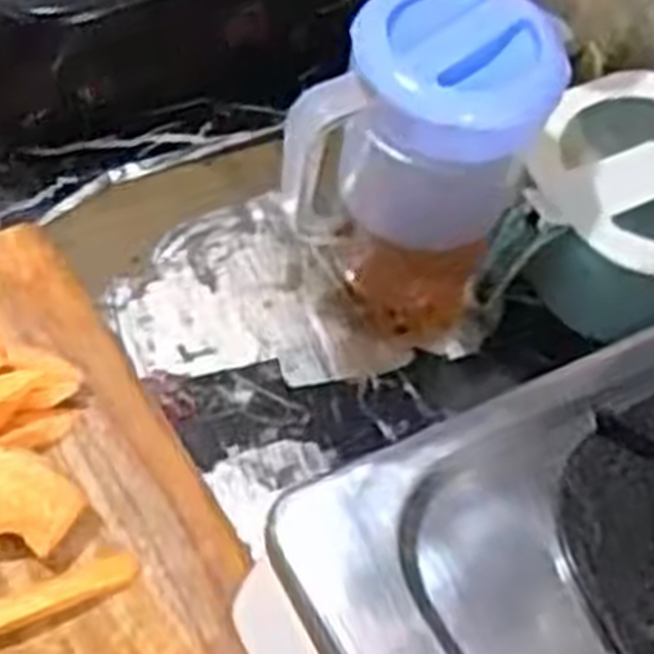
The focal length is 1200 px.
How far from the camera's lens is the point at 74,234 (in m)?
0.70

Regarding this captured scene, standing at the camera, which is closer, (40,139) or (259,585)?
(259,585)

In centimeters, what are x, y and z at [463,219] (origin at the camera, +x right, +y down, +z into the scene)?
(7.6, -6.0, 67.4)

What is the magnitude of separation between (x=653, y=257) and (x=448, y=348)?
12.2 centimetres

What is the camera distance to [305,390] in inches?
26.47

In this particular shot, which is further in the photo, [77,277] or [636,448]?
[77,277]

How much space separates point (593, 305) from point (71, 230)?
0.30 m

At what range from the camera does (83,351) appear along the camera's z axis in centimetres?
64.9

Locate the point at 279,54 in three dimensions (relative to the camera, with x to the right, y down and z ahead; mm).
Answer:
(-30, -173, 756)

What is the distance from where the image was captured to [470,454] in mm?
520

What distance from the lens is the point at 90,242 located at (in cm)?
69.8

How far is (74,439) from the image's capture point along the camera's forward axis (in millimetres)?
620

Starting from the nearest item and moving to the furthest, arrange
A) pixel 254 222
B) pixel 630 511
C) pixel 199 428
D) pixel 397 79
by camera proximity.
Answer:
pixel 630 511, pixel 397 79, pixel 199 428, pixel 254 222

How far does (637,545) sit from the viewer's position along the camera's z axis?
51.2 cm

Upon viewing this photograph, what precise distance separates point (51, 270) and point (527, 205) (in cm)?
26.7

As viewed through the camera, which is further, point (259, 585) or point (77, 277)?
point (77, 277)

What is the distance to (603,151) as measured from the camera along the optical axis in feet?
2.27

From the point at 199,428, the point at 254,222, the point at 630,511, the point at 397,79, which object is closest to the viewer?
the point at 630,511

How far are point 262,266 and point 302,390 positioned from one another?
0.09m

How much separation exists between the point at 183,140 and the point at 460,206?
18.9 centimetres

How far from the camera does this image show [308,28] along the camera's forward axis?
29.48 inches

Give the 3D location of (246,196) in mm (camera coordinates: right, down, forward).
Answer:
(-49, -80, 734)

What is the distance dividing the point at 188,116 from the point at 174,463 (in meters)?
0.25
